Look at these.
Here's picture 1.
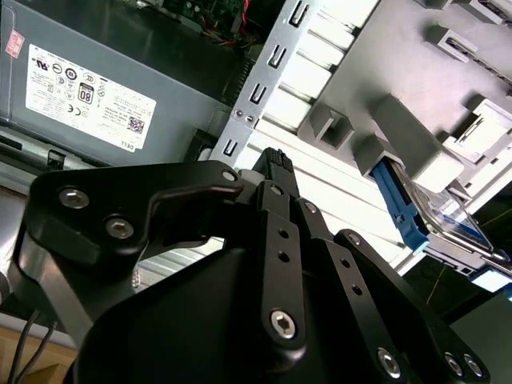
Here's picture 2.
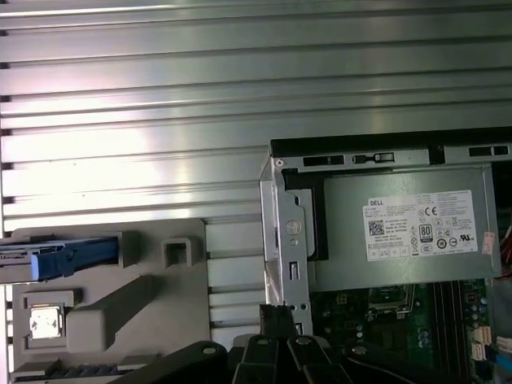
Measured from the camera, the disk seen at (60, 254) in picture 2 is 22.5 centimetres away.
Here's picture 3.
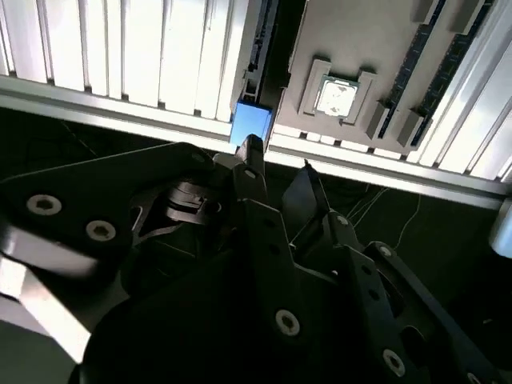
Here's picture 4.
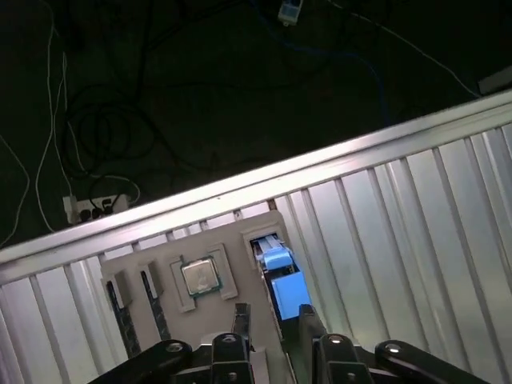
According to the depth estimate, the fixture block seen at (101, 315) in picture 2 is 22.1 centimetres from the camera.
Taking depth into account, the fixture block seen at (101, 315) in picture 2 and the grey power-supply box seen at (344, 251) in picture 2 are 17.4 centimetres apart.
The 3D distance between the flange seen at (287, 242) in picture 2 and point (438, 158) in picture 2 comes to 11.5 centimetres.
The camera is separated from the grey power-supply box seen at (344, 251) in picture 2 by 21.6 centimetres.
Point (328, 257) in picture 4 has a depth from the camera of 36.0 centimetres.
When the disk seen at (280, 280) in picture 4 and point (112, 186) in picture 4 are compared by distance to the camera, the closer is the disk seen at (280, 280) in picture 4.
